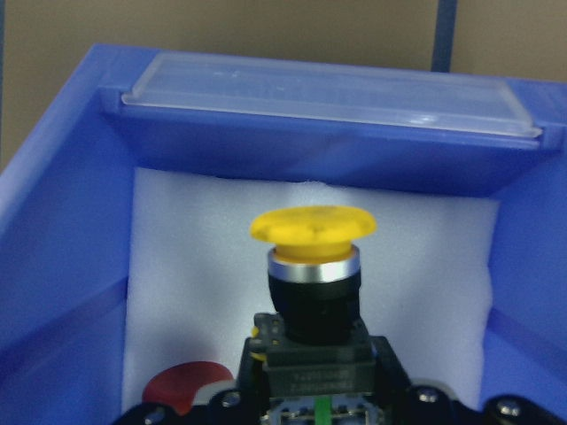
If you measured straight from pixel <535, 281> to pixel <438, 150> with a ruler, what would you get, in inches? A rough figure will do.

Around 3 inches, point to point.

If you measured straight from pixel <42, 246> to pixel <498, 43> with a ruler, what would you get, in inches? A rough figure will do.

Around 9 inches, point to point.

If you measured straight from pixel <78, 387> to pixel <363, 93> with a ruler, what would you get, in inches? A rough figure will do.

Around 6 inches, point to point.

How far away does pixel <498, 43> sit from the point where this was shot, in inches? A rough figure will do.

Estimated at 9 inches.

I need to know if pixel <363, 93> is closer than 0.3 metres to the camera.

Yes.

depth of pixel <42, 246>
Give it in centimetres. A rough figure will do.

13 centimetres, roughly.

